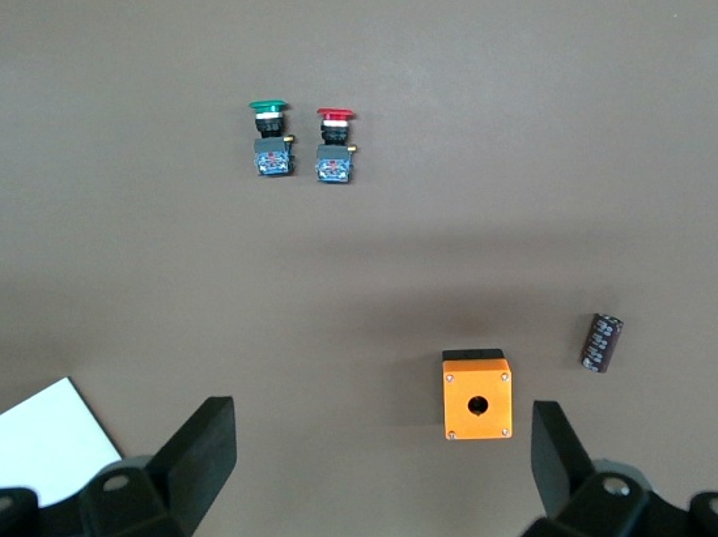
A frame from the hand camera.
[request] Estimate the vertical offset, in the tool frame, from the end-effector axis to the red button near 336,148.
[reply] Up: 102mm.
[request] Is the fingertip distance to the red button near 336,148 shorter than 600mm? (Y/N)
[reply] Y.
